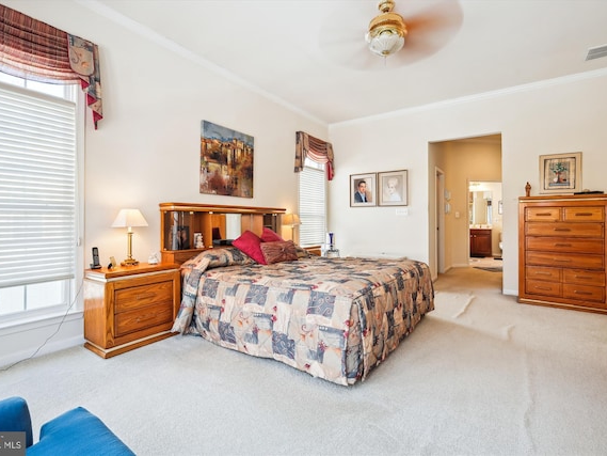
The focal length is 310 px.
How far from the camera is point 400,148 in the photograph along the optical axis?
18.3ft

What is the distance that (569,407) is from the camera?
1.90 metres

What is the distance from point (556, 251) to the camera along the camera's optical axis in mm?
4071

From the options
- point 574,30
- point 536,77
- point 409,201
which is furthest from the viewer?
point 409,201

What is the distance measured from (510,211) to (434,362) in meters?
3.27

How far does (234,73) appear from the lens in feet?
13.6

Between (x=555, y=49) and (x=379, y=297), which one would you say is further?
(x=555, y=49)

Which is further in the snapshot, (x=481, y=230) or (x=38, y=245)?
(x=481, y=230)

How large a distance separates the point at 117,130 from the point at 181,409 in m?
2.57

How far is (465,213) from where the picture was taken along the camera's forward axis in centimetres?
779

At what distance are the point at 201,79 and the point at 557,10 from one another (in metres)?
3.68

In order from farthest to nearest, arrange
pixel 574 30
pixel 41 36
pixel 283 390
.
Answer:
pixel 574 30, pixel 41 36, pixel 283 390

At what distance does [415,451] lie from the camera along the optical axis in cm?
153

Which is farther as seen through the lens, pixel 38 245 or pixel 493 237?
pixel 493 237

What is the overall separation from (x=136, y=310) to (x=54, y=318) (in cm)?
67

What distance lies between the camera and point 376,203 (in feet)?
19.1

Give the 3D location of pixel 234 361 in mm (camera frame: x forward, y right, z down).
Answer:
(2460, -549, 1051)

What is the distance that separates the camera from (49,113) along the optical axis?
257cm

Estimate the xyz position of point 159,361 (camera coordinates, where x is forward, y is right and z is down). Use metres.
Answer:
(2.44, -1.14, 1.05)

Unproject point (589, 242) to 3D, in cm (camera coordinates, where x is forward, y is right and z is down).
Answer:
(388, 342, 18)

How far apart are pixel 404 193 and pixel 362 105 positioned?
1668mm

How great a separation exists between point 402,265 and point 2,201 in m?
3.47

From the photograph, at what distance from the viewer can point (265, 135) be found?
4830 millimetres
